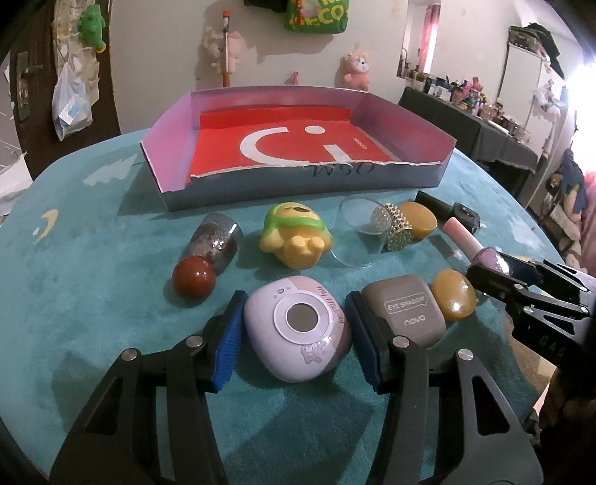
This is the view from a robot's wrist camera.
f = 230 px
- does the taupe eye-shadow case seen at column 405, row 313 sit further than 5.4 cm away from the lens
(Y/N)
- Y.
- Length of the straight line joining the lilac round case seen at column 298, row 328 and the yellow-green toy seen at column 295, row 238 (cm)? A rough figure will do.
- 5 cm.
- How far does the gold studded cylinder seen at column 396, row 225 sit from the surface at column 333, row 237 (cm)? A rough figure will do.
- 5 cm.
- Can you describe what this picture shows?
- A black gripper reaches over a round table with a teal cloth, where small cosmetics and trinkets lie in front of a shallow pink-sided box in a home room.
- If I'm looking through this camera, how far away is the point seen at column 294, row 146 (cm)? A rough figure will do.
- 29 cm.
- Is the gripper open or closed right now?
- Its jaws are open, with a gap between the two blue-edged tips.
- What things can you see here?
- I can see a pale pink rounded case, a taupe eye shadow case, a yellow and green toy, shiny rounded items in brown and gold, a gold studded cylinder, a clear cup-like piece, small tubes, and a pink-sided box with a red inside.
